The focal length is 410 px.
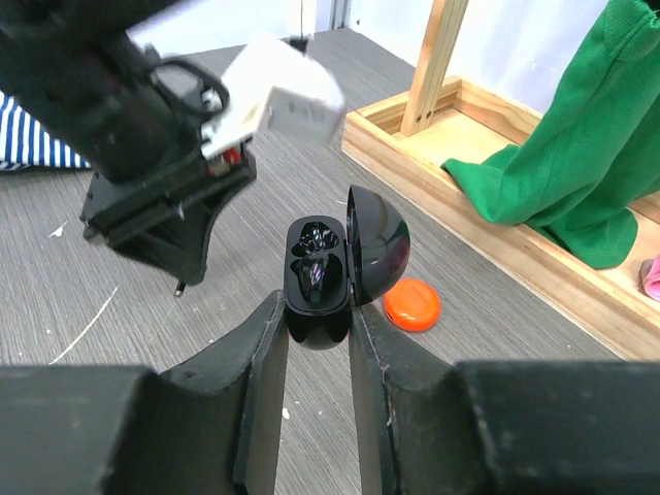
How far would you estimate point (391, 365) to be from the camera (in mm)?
80

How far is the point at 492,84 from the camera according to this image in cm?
63.9

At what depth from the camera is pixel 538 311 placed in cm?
38.0

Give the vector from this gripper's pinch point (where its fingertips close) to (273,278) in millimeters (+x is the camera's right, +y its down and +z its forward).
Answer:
(-45, 7, 225)

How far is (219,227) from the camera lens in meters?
0.410

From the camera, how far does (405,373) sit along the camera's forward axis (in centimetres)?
7.4

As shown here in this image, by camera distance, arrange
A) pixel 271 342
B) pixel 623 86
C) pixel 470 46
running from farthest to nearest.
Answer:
pixel 470 46
pixel 623 86
pixel 271 342

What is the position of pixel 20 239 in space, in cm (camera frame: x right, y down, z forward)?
(-28.4, -1.2, 37.4)

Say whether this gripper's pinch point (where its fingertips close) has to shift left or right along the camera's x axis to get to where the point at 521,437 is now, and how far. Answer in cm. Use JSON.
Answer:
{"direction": "right", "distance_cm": 1.7}

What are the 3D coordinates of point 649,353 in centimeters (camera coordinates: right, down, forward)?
(27.1, 8.4, 33.4)

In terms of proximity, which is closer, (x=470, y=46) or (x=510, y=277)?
(x=510, y=277)

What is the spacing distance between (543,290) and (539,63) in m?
0.370

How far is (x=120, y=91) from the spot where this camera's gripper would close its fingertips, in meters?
0.131

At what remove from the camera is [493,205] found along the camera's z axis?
0.348 meters

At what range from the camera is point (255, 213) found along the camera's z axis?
1.405 feet

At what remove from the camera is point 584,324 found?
1.207ft

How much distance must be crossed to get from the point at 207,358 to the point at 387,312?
280 millimetres

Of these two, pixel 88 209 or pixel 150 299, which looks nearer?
pixel 88 209

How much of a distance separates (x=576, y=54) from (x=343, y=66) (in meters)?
0.502

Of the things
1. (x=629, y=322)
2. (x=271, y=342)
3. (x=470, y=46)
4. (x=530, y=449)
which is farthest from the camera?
(x=470, y=46)

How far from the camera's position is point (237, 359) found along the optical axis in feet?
0.278

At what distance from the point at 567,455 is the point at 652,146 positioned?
41.6cm

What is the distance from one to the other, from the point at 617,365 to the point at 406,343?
62 millimetres

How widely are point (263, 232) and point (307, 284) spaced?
30.1 cm

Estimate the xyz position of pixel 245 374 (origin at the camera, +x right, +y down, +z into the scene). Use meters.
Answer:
(-0.015, 0.023, 0.075)

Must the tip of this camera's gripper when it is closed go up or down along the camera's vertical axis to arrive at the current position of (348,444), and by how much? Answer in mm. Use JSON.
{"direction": "down", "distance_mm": 118}

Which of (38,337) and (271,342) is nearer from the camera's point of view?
(271,342)
